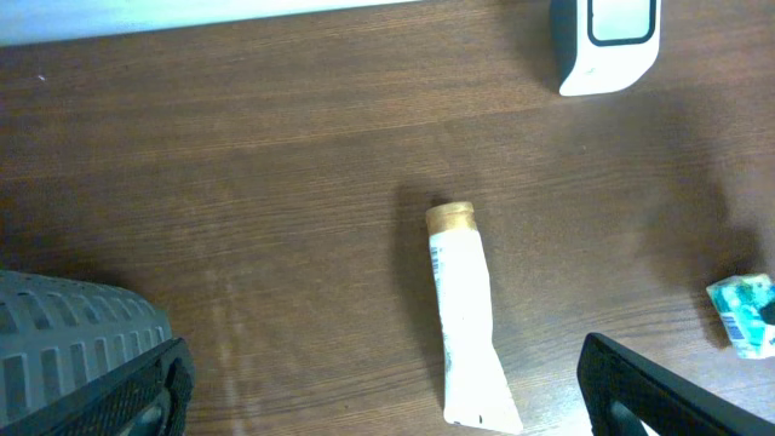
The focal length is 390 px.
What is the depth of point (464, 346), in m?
0.36
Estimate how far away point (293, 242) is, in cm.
40.8
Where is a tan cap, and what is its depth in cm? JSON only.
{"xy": [452, 217], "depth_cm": 38.2}
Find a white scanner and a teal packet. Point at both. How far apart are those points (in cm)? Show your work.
White scanner: at (606, 44), depth ~ 39.2 cm
Teal packet: at (745, 311), depth ~ 38.8 cm
Difference in the image plane ~ 30.2 cm
Depth difference = 39.2 - 38.8 = 0.4 cm
Total distance = sqrt(difference in the image plane**2 + depth difference**2) = sqrt(30.2**2 + 0.4**2) = 30.2 cm
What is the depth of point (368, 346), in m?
0.40
